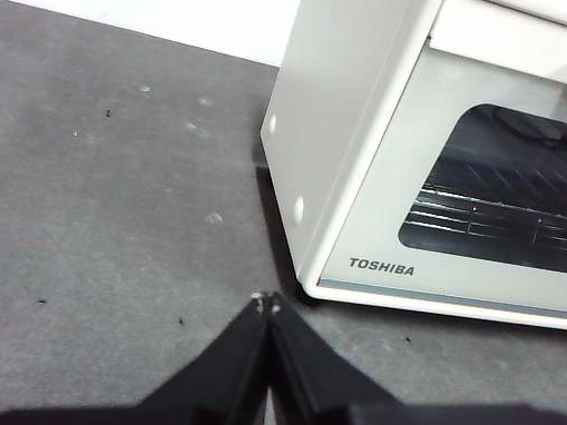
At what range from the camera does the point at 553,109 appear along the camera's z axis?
0.24 meters

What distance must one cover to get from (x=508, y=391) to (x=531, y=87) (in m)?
0.19

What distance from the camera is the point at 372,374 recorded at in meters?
0.29

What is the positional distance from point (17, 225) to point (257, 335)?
24.9 centimetres

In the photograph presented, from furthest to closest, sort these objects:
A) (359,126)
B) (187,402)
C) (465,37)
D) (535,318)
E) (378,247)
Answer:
(535,318)
(378,247)
(359,126)
(465,37)
(187,402)

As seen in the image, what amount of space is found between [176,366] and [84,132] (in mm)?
240

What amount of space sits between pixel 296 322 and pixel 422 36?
0.14 m

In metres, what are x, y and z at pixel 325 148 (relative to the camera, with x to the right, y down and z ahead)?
(0.024, -0.036, 0.282)

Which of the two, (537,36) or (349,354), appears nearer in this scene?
(537,36)

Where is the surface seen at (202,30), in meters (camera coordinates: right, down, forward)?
(-0.111, -0.249, 0.687)

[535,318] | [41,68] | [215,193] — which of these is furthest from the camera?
[41,68]

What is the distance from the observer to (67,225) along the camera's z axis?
313mm

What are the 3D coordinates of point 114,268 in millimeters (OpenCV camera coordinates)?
(-99, 33, 294)

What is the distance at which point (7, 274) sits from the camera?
10.47 inches

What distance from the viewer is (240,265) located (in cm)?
33.3

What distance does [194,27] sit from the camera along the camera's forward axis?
68.3 centimetres

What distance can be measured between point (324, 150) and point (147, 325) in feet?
0.45

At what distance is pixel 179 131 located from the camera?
0.47 m

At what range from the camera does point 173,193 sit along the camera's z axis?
0.38m

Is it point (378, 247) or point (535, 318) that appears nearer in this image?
point (378, 247)

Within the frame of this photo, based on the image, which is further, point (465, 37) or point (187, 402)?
point (465, 37)

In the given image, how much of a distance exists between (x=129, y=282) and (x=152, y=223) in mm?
61

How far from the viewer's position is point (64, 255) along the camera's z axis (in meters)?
0.29
